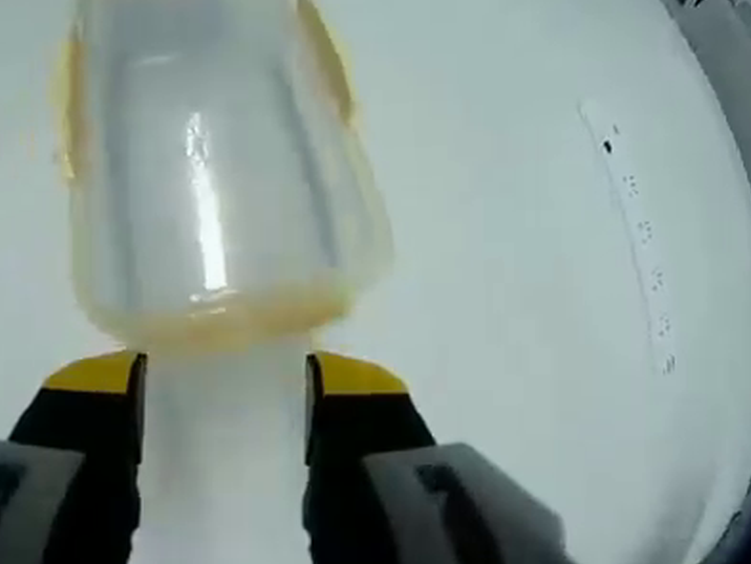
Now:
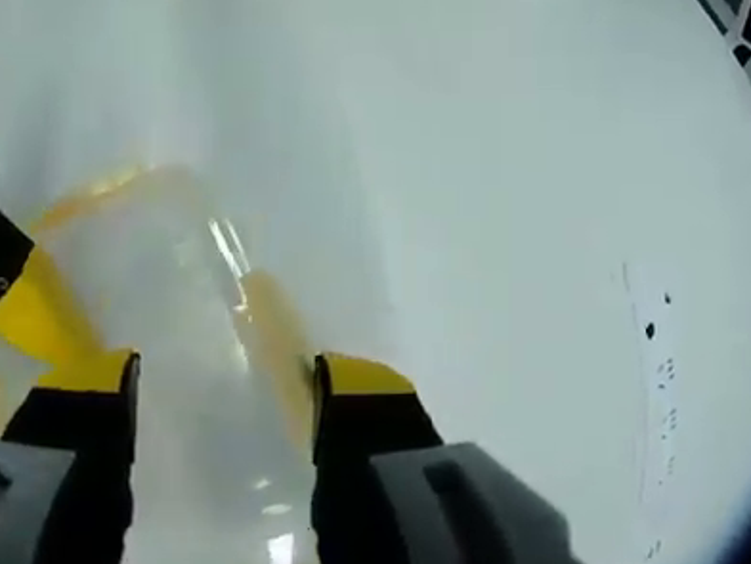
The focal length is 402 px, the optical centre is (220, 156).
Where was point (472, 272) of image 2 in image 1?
[460, 66]
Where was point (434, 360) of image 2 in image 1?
[449, 117]
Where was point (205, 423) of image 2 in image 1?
[280, 161]
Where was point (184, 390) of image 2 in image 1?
[257, 134]
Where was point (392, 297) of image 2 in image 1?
[407, 71]
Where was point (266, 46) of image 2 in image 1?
out of view
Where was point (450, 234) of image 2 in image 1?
[438, 41]
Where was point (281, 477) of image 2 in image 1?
[356, 207]
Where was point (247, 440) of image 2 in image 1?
[320, 173]
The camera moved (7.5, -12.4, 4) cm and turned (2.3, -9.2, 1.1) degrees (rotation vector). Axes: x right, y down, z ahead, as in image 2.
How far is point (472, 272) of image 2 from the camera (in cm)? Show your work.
In image 1: (460, 66)
Lens distortion: too large to triangulate
Depth by eye ≈ 18.2 cm
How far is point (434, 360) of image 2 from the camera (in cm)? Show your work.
In image 1: (449, 117)
Lens distortion: too large to triangulate
Depth by eye ≈ 16.4 cm
